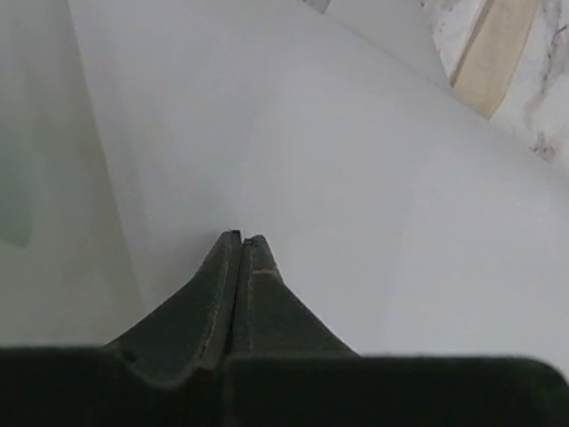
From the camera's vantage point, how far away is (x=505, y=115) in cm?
25.5

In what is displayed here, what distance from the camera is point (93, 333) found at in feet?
0.552

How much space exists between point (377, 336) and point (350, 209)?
0.044m

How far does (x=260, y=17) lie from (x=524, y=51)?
137 millimetres

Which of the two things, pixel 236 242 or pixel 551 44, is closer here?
pixel 236 242

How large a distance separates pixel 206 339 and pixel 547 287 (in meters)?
0.177

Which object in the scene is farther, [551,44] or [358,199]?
[551,44]

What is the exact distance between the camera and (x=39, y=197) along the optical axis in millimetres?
156

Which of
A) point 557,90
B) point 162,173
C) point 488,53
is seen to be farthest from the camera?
point 557,90

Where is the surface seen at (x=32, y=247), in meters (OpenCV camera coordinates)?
(-0.069, 0.009, 0.158)

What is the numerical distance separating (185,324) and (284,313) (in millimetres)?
16

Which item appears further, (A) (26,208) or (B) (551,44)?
(B) (551,44)

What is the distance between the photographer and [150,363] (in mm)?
73

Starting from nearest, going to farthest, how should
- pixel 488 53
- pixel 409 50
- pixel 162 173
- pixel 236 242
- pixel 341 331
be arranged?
pixel 236 242, pixel 162 173, pixel 341 331, pixel 409 50, pixel 488 53

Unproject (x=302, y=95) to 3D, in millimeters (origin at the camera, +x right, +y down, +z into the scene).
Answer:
(5, -35, 173)

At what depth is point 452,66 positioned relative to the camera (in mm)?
236

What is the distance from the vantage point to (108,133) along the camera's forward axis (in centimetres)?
15.8

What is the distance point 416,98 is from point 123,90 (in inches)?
3.65

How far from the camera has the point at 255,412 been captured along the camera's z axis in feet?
0.108

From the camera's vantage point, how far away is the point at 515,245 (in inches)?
8.41

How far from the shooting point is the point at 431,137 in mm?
192

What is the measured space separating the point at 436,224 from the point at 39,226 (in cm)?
12.3

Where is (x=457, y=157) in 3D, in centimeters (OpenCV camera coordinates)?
(5.8, -1.9, 19.7)
